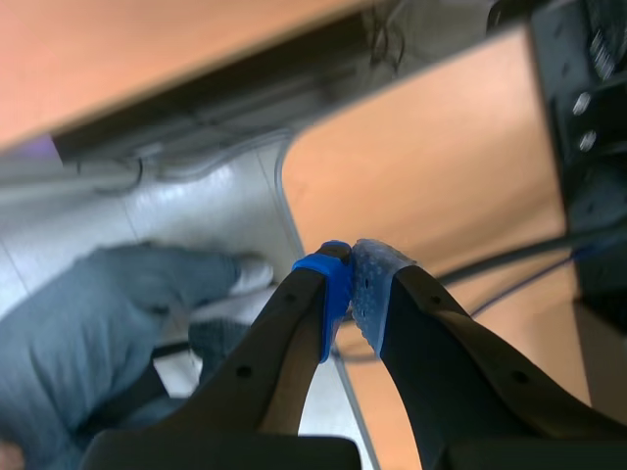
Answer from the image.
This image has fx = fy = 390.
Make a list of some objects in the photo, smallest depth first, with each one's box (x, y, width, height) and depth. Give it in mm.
- wooden desk: [282, 28, 307, 441], 342 mm
- wooden desk: [0, 0, 363, 149], 360 mm
- white shoe: [189, 286, 87, 39], 1073 mm
- grey cable: [156, 128, 139, 55], 1083 mm
- white shoe: [228, 257, 45, 39], 1092 mm

